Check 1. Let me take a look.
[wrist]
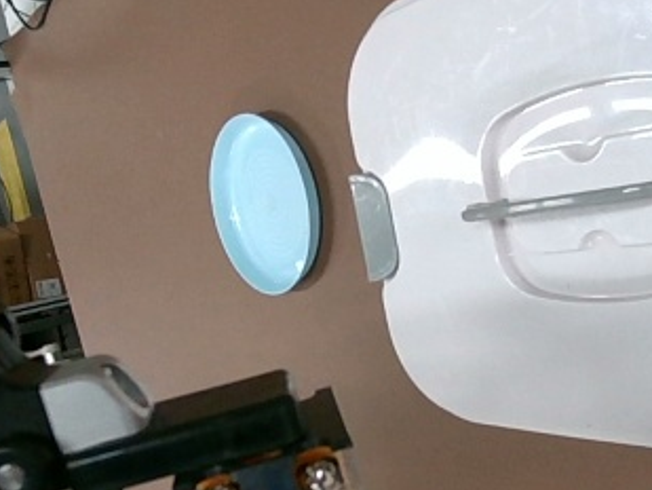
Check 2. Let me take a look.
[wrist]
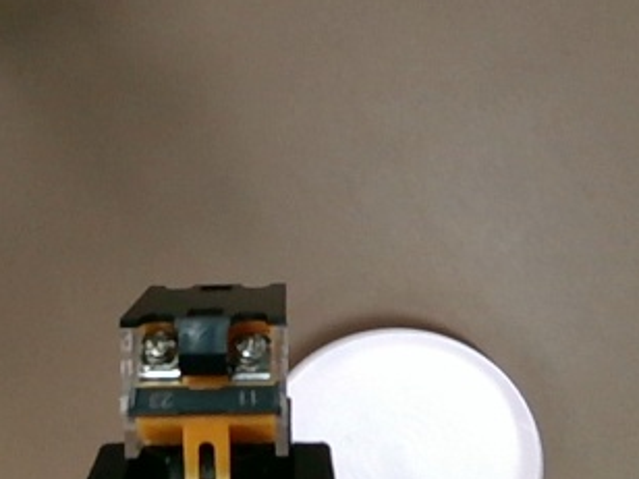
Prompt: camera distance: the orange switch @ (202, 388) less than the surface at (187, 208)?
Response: yes

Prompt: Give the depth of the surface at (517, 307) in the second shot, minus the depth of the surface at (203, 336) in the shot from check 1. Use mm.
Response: -520

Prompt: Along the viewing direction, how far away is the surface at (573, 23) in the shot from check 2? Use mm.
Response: 501

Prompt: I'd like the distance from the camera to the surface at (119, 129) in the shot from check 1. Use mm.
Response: 1134

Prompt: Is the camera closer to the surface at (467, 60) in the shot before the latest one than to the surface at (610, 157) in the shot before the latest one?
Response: no

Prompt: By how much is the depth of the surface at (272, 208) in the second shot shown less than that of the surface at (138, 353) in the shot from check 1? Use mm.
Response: 719

